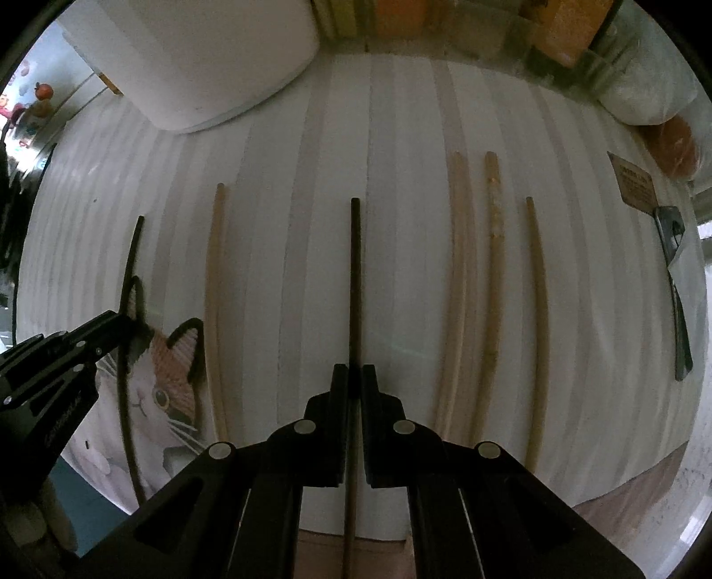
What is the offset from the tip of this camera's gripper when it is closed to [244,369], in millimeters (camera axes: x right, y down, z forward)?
(-58, -3, 1)

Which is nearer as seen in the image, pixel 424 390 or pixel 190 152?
pixel 424 390

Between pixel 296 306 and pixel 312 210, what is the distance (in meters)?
0.049

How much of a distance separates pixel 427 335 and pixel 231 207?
125 mm

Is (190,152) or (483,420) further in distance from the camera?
(190,152)

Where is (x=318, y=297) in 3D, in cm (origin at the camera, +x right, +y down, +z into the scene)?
(-1.8, -0.3, 12.9)

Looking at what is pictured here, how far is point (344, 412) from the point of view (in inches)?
3.30

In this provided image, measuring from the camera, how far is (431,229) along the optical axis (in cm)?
12.7

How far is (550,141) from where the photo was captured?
4.89 inches

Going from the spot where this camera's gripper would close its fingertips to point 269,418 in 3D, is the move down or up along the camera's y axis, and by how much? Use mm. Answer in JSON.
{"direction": "down", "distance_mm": 23}

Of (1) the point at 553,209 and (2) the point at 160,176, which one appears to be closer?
(1) the point at 553,209

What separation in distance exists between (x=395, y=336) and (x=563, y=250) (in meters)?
0.108

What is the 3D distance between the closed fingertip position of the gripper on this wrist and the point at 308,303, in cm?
4.4

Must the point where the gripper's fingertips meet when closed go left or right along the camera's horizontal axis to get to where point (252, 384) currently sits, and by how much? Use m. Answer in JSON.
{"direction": "left", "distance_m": 0.054}

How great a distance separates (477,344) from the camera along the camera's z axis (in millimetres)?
122

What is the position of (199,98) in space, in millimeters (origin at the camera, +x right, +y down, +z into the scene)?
(-95, -124, 111)

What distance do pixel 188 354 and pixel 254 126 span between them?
0.473 feet

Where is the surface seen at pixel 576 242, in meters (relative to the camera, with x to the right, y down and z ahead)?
(0.130, -0.036, 0.120)

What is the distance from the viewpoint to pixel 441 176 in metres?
0.128

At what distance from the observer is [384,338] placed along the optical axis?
0.413ft

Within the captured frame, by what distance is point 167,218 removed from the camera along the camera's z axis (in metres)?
0.141

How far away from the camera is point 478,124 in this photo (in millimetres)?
128

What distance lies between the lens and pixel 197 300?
0.443 feet

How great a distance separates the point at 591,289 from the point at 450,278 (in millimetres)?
95

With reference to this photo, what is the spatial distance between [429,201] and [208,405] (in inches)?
6.36
